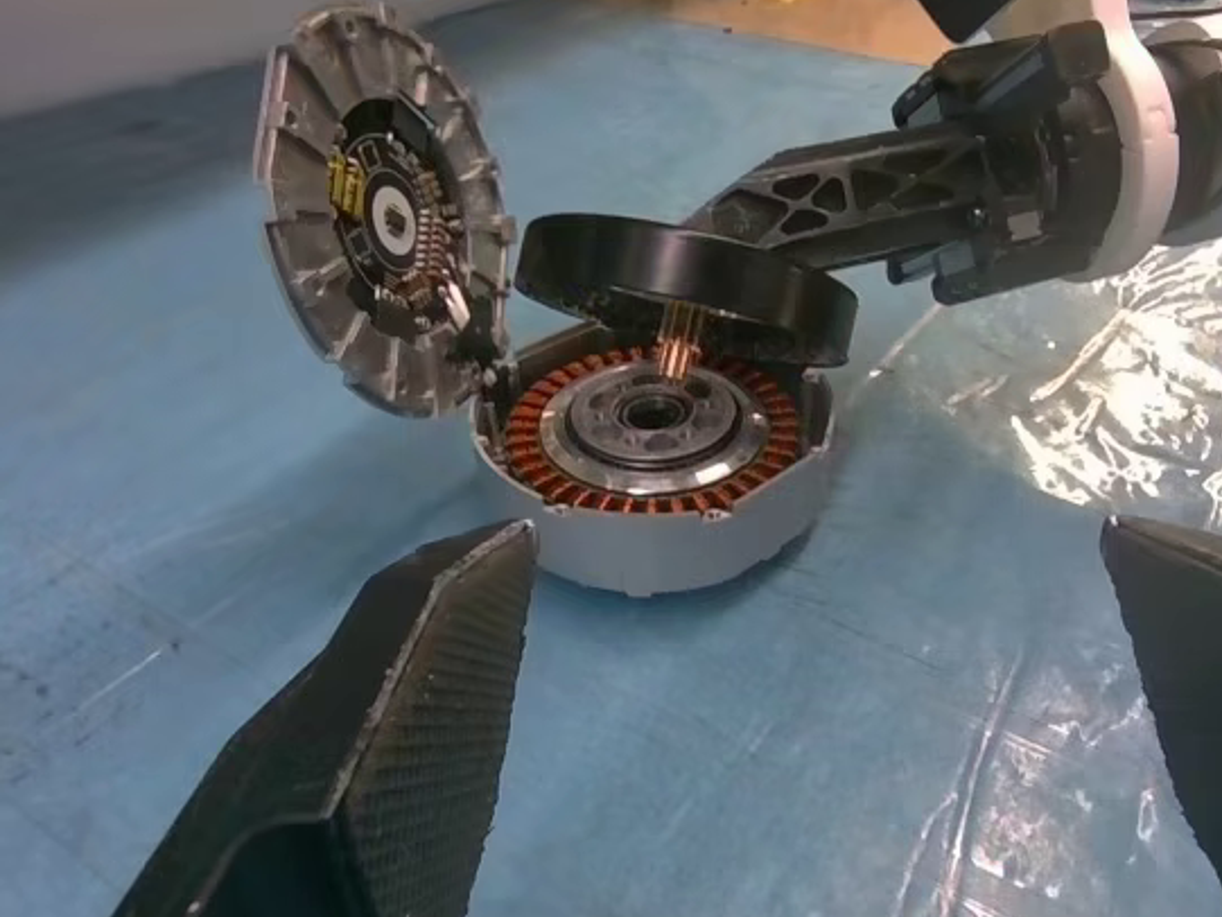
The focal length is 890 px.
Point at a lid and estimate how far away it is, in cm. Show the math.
Pixel: (389, 231)
Opposite edges: (329, 7), (437, 411)
Size in the image = √((437 − 329)² + (411 − 7)²) = 418 px
Real size ≈ 8.8 cm
Depth = focal length × real size / size in the image = 890 × 8.8 / 418 = 18.7 cm
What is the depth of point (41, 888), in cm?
16.3
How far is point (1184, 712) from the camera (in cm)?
8.7
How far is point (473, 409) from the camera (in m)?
0.22
